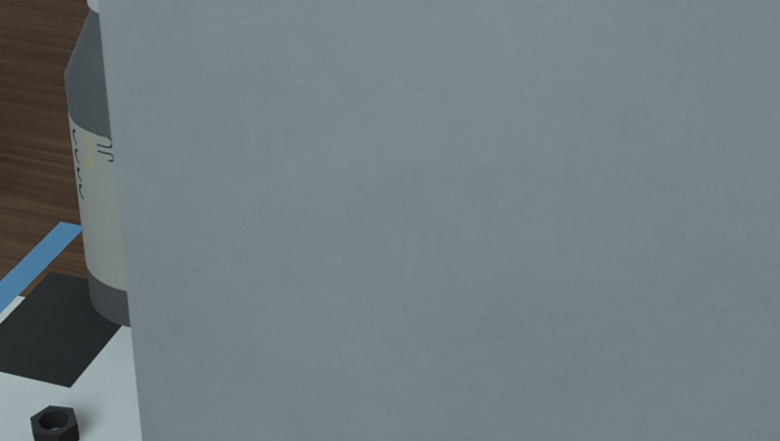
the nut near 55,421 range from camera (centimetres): 40
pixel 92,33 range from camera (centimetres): 41
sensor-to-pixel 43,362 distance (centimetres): 43
